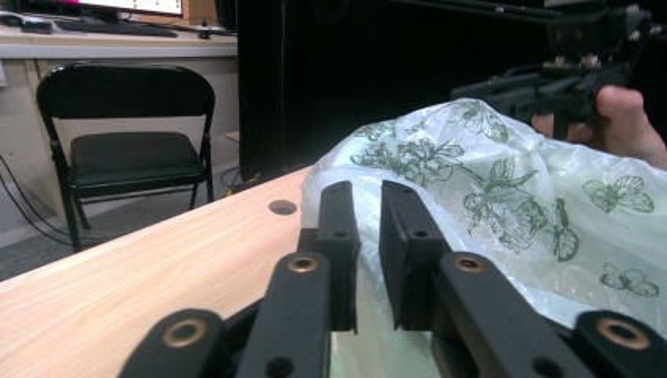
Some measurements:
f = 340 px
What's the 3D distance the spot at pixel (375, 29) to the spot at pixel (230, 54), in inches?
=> 31 inches
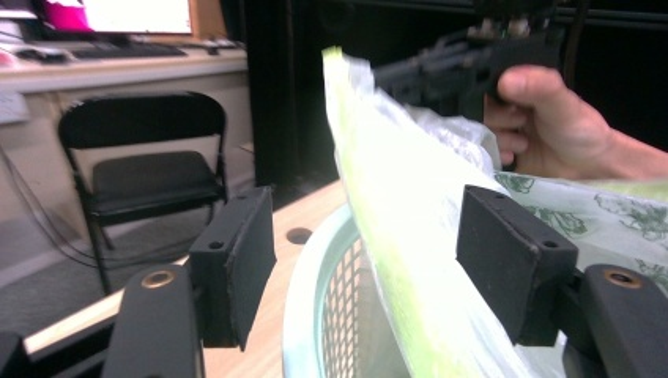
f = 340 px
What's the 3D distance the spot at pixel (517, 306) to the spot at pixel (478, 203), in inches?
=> 1 inch
